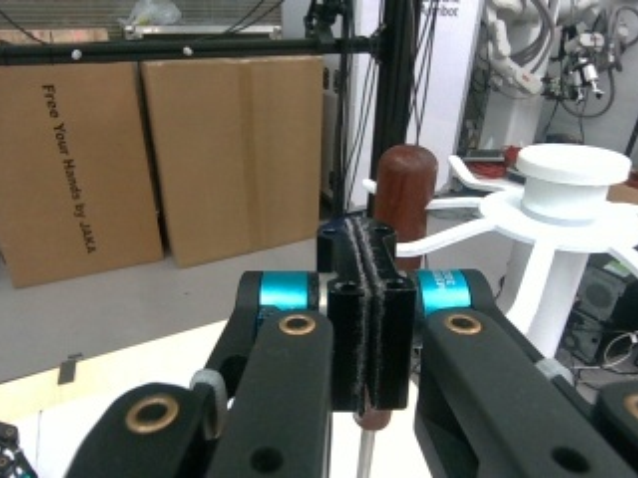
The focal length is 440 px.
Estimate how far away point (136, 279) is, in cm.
190.4
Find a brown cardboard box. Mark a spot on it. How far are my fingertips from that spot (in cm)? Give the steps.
Where the fingertips would meet: pixel (342, 263), depth ≈ 11.2 cm
Brown cardboard box: pixel (234, 108), depth ≈ 178.5 cm
Ahead = object depth - fingertip depth = 178.5 - 11.2 = 167.3 cm
Right of the fingertips ≈ -31.1 cm
Down from the fingertips ≈ -54.1 cm
Distance = sqrt(ahead^2 + right^2 + down^2) = sqrt(167.3^2 + (-31.1)^2 + (-54.1)^2) = 178.6 cm
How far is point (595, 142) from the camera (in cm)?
287.7
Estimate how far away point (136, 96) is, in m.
1.69
